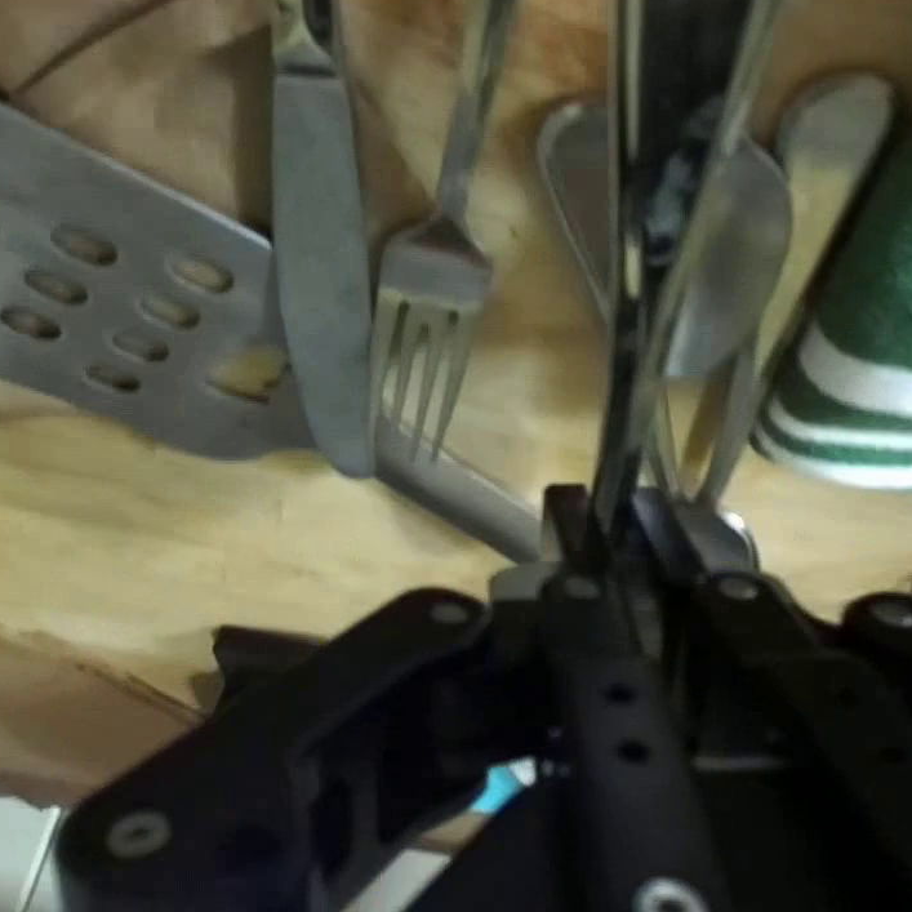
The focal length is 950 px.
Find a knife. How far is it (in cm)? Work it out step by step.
Pixel: (321, 262)
Edge pixels: (274, 232), (364, 228)
Apparent span = sqrt((364 - 274)^2 + (232 - 228)^2) = 90 px
True span ≈ 2.0 cm
Depth = focal length * true span / apparent span = 950 * 2.0 / 90 = 21.1 cm
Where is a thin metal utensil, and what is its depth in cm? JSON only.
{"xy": [436, 265], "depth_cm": 21.4}
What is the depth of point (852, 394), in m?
0.209
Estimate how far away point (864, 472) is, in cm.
23.1
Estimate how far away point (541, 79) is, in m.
0.184
